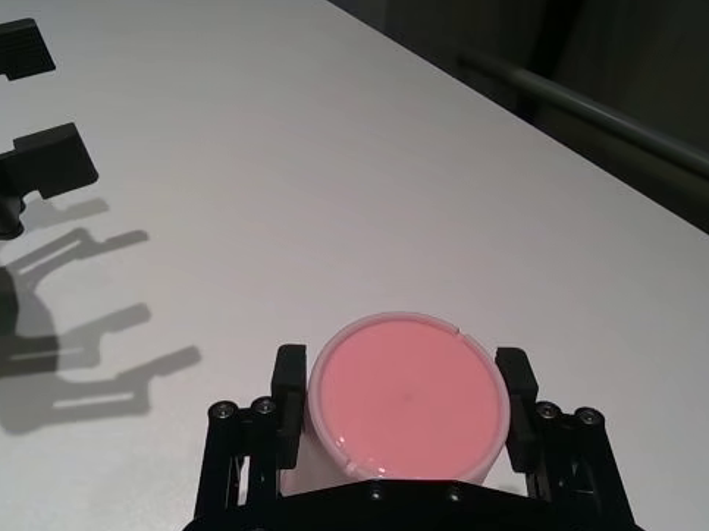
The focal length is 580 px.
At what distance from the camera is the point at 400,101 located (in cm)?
39.4

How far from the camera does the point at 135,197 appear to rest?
0.32 m

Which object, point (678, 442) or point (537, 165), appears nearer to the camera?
point (678, 442)

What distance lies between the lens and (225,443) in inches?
5.39

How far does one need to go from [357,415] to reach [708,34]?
737mm

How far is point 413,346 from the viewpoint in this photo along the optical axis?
0.16 metres

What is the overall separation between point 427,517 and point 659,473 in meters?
0.17

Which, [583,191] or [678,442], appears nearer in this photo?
[678,442]

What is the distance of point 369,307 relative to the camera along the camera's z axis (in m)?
0.28

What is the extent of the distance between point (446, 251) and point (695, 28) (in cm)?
58.1

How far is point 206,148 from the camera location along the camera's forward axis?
34.9 cm

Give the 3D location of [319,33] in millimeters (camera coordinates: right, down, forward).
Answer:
(-27, -177, 448)

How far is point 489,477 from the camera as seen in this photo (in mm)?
225

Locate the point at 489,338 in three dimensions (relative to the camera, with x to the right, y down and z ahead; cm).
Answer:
(6.4, 3.4, 27.1)

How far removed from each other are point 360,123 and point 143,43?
17.7 centimetres

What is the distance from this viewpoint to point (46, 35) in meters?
0.42

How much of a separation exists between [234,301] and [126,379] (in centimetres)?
5.9

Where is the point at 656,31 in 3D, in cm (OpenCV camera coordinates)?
(37.0, -28.6, 71.2)

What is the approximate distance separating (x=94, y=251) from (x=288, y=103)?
0.533 feet

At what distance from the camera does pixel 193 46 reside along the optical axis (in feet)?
1.39

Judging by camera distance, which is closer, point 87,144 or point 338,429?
point 338,429

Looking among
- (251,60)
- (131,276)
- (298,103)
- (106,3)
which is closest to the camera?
(131,276)

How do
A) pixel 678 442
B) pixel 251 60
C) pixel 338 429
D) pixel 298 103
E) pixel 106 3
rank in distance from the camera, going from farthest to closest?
pixel 106 3
pixel 251 60
pixel 298 103
pixel 678 442
pixel 338 429
